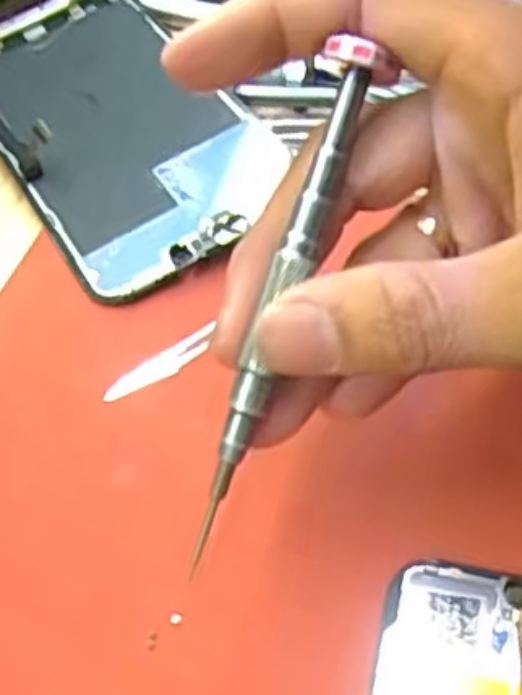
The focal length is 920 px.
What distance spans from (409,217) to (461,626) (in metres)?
0.09

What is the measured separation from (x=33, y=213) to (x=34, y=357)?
5.6 centimetres

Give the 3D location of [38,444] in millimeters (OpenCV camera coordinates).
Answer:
(-56, 24, 236)

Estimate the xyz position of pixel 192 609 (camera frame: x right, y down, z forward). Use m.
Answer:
(-0.015, 0.058, 0.206)

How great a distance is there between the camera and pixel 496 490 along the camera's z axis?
221 mm

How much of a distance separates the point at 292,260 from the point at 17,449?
91mm

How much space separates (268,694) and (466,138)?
0.399 feet

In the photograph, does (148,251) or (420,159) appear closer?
(420,159)

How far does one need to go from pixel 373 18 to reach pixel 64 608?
14.2 cm

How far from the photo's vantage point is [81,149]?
11.77 inches

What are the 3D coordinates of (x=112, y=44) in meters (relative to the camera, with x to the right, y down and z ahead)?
(-0.053, -0.109, 0.331)

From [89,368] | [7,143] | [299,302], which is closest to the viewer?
[299,302]

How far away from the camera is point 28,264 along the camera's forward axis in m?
0.28

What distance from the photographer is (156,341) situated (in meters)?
0.25

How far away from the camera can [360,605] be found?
8.09 inches

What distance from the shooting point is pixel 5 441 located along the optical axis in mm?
236

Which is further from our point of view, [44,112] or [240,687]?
[44,112]

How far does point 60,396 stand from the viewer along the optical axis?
24.5 centimetres

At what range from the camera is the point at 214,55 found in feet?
0.64

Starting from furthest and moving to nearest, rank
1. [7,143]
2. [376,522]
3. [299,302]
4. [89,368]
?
[7,143] → [89,368] → [376,522] → [299,302]

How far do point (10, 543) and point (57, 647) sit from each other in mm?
29

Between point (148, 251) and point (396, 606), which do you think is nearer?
point (396, 606)

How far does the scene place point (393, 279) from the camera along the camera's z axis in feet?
0.59
